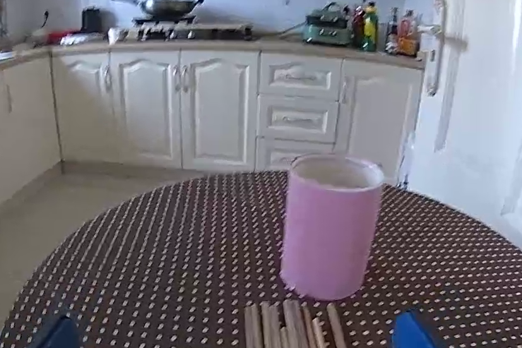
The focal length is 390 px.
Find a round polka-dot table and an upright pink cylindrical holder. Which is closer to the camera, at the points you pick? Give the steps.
Round polka-dot table: at (146, 294), depth ≈ 33.3 cm
Upright pink cylindrical holder: at (329, 228), depth ≈ 29.8 cm
Depths: 29.8 < 33.3
Closer to the camera: upright pink cylindrical holder
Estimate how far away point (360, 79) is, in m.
1.718
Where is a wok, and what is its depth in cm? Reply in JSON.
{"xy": [165, 4], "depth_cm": 190.8}
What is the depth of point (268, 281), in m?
0.350
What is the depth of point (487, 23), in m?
0.581
